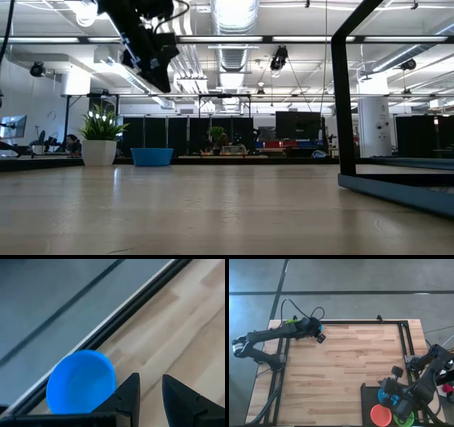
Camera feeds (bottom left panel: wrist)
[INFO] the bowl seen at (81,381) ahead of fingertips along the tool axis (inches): 7.1
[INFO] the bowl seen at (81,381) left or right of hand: left
